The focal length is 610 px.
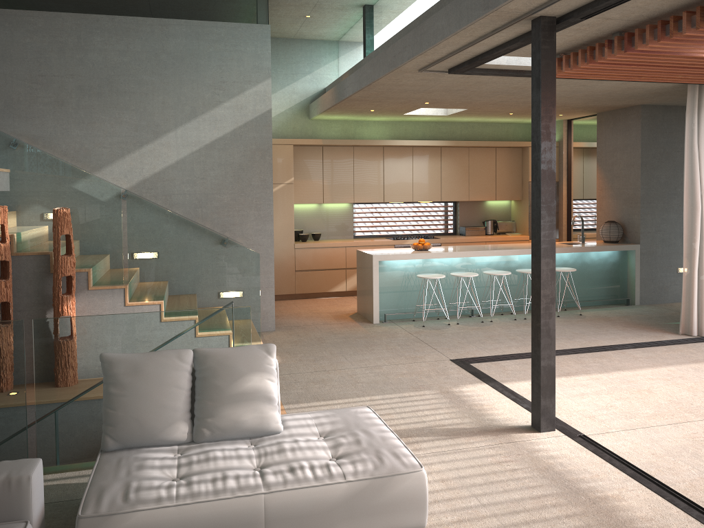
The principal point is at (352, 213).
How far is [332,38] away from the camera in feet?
33.5

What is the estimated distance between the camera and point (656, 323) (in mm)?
7777

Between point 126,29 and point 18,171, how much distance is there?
2.30 m

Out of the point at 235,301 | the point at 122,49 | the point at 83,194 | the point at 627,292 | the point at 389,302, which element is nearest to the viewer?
the point at 83,194

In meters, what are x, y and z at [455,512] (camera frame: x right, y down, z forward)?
(0.56, 1.62, 3.29)

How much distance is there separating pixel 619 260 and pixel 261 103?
5735mm

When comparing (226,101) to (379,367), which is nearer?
(379,367)

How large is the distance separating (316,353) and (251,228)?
1828 millimetres

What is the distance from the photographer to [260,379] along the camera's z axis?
3.40 metres

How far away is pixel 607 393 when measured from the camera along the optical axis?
5.21 meters

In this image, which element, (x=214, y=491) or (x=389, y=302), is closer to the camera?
(x=214, y=491)

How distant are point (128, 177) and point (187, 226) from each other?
1569 millimetres

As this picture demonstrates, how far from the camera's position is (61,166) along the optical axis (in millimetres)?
5688

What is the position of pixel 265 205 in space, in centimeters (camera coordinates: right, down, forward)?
(-107, -9, 752)

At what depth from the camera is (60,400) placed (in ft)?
12.4

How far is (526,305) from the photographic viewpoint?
8.50 metres

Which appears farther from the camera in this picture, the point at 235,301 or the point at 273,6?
the point at 273,6

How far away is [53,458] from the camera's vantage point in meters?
3.79

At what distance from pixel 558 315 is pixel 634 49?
15.0 feet

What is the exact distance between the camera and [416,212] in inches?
434

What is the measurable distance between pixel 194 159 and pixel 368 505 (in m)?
5.24

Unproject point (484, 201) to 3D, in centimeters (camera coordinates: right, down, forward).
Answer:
(244, -22, 1120)

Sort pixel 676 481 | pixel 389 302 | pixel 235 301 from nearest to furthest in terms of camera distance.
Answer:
pixel 676 481 → pixel 235 301 → pixel 389 302
